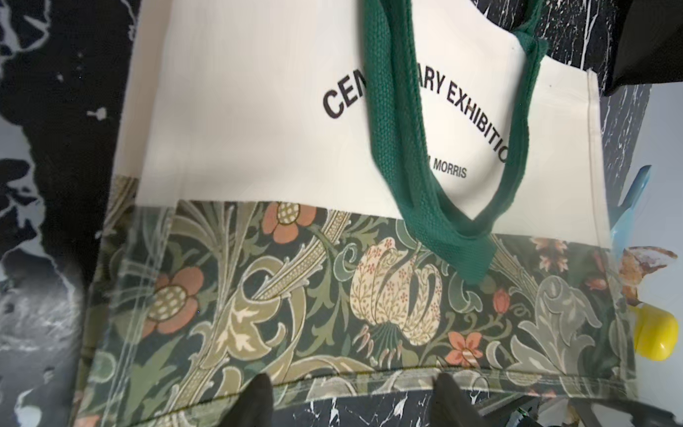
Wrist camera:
Camera distance of point (469,76)? Use centimeters. Roughly is fine. Spell it out.
Twenty-three centimetres.
Range to point (57,27)? Use centimeters. Roughly is fine. Spell it out.
Eleven centimetres.
In this picture, how far from the camera is point (364,347)? Use centimeters. Roughly is fine. Spell it out.
Twenty-one centimetres.
How far away does point (295,281) sit from the point where this was shot? Use centimeters. Roughly is fine. Spell it out.
Seventeen centimetres.
